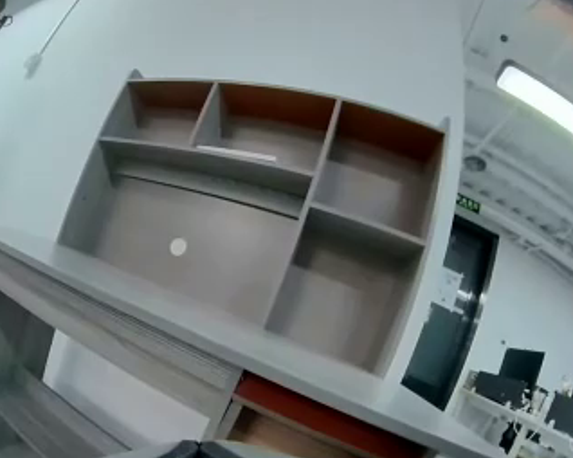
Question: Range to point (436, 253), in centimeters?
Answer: roughly 69 cm

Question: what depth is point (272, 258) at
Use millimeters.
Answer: roughly 680 mm

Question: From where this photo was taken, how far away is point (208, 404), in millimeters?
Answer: roughly 224 mm

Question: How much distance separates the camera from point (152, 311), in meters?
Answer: roughly 0.22 m

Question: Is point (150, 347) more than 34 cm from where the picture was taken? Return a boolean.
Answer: false

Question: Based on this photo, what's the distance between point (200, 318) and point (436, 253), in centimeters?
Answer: roughly 62 cm

